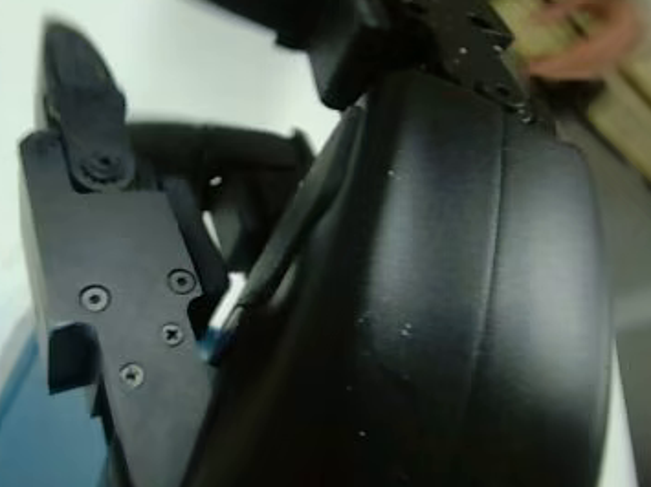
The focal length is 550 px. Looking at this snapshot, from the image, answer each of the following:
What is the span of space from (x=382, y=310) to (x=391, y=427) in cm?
1.1

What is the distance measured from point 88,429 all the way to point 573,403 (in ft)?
0.694

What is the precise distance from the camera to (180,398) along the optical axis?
0.217 feet

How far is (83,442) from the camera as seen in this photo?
0.723 ft

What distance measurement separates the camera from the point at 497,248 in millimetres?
68

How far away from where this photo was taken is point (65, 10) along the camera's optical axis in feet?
0.974

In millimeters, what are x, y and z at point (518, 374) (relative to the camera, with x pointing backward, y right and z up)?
(-62, 19, -13)

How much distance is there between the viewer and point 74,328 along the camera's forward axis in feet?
0.215

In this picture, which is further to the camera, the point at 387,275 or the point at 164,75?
the point at 164,75

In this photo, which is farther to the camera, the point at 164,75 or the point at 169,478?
the point at 164,75

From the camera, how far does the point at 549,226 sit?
0.072m

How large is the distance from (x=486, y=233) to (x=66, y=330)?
0.170ft

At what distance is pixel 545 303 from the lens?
67 millimetres

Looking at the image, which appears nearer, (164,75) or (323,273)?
(323,273)

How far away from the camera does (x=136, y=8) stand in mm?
337

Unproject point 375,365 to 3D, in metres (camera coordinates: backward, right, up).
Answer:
(-0.057, 0.005, -0.012)

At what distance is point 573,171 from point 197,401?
0.057 m

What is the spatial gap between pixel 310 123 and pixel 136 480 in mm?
369

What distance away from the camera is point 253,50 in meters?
0.408

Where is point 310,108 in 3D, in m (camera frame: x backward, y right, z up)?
(-0.420, -0.011, 0.103)

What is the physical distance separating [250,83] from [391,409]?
362 millimetres
